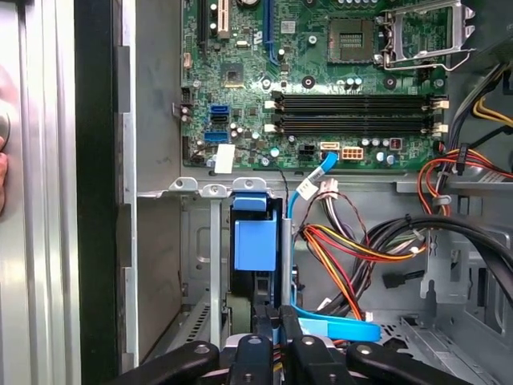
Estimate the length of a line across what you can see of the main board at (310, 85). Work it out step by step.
Actual size ≈ 24.5 cm
Edges: (182, 85), (445, 85)
Size in the image = 445 - 182 = 263 px
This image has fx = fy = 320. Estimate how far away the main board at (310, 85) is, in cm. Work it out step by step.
Distance from the camera = focal length * actual size / size in the image = 320 * 24.5 / 263 = 29.8 cm
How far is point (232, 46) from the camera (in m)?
0.30
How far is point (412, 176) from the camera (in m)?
0.30
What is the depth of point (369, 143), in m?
0.29
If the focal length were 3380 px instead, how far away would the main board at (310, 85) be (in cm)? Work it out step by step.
Distance from the camera = focal length * actual size / size in the image = 3380 * 24.5 / 263 = 314.9 cm
